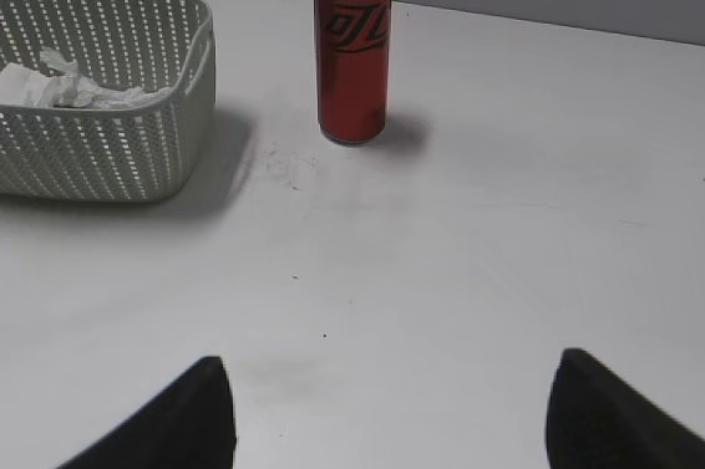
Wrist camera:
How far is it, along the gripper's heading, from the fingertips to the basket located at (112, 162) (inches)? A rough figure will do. 11 in
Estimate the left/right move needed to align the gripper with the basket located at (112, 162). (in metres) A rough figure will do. left by 0.17 m
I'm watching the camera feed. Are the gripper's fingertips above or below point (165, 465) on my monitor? above
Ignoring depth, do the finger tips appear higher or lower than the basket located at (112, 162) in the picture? lower
